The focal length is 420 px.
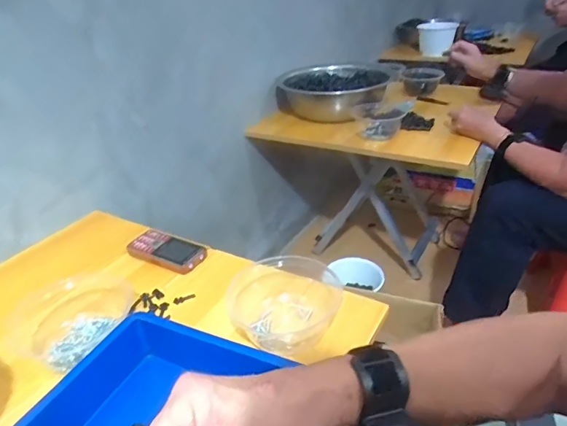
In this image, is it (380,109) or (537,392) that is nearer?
(537,392)

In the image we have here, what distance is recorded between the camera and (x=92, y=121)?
2.689ft

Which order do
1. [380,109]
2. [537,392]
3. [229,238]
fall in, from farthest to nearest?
[229,238]
[380,109]
[537,392]

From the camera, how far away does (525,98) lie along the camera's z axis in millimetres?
1137

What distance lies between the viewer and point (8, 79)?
0.678 meters

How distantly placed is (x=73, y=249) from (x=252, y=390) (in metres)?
0.616

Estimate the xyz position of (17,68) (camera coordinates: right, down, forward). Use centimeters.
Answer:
(-43.5, -23.6, 68.8)

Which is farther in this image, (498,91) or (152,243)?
(498,91)

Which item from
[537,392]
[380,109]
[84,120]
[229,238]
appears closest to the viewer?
[537,392]

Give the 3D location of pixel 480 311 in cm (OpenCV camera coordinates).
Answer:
(48.7, 24.4, 104.2)

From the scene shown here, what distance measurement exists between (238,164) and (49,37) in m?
0.636

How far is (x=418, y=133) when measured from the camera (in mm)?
1075

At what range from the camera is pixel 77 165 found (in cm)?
80.7

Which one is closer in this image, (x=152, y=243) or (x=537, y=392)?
(x=537, y=392)

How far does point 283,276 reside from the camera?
59.5cm

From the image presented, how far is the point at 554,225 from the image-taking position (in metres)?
0.835

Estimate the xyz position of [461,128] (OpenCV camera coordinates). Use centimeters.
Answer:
(44.6, -21.3, 105.5)

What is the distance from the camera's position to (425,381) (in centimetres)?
30.5

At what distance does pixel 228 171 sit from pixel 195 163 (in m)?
0.133

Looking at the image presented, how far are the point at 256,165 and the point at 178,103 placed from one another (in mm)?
357

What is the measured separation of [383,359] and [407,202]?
151.2 centimetres

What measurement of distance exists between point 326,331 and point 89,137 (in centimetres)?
60.4

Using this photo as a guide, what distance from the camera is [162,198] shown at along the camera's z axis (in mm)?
1015
